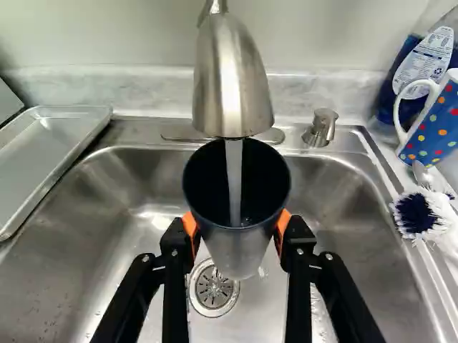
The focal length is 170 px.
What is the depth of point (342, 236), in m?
0.329
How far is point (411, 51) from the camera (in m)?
0.243
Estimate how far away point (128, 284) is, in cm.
10.0
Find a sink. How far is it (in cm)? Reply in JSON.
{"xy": [108, 236], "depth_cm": 37.2}
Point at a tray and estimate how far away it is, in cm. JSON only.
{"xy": [43, 151], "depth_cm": 32.6}
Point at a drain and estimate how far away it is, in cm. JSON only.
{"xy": [215, 287], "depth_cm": 36.6}
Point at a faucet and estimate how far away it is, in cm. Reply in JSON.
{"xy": [233, 78], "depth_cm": 9.2}
